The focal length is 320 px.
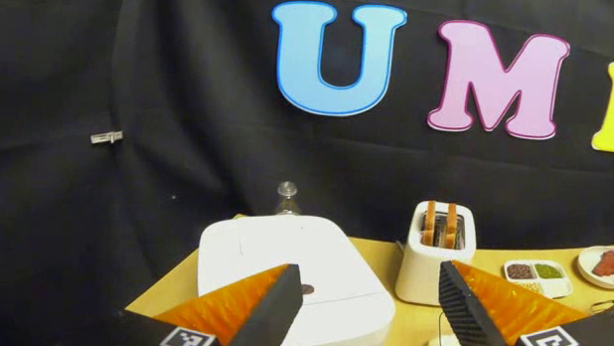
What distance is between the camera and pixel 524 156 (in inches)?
25.78

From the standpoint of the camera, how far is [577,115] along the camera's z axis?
1.847 feet

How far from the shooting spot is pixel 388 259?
27.04 inches

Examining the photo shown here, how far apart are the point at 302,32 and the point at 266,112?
0.248 m

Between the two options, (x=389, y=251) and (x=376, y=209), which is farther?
(x=376, y=209)

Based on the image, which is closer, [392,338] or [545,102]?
[392,338]

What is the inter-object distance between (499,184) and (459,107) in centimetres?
25.0

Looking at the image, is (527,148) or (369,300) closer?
(369,300)

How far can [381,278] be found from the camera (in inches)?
24.56

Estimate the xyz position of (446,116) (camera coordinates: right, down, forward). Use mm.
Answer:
(328, -145, 685)

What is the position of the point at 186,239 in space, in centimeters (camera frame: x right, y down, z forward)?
(-40.8, 26.0, 99.6)

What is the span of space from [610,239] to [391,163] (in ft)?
2.528

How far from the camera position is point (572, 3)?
449 millimetres

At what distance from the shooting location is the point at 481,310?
0.094 m

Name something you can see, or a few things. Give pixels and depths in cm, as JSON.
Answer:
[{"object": "closed white rice cooker", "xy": [332, 315], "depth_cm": 32.0}, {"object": "toaster", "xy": [433, 252], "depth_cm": 48.1}]

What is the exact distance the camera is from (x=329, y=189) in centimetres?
82.2

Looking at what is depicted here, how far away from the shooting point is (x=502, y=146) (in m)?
0.666

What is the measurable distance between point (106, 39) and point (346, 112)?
28.87 inches
